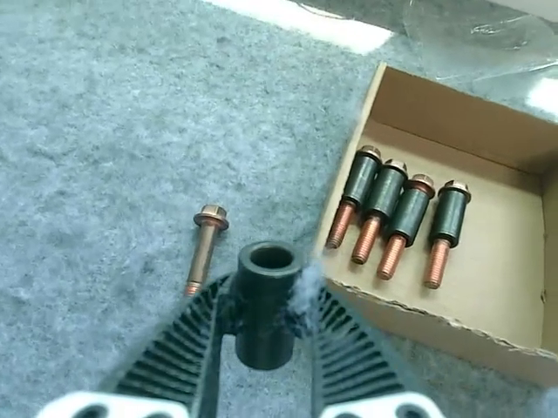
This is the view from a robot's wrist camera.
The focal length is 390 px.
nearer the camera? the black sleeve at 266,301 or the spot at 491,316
The black sleeve at 266,301, it seems.
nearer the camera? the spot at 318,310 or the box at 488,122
The spot at 318,310, it seems.
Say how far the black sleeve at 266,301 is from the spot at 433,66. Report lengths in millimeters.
Estimated: 304 millimeters.
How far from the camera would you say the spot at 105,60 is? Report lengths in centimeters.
Looks like 28.9 centimeters.
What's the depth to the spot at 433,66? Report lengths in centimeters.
33.7 centimeters from the camera.
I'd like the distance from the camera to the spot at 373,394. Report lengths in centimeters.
Estimated at 8.1 centimeters.
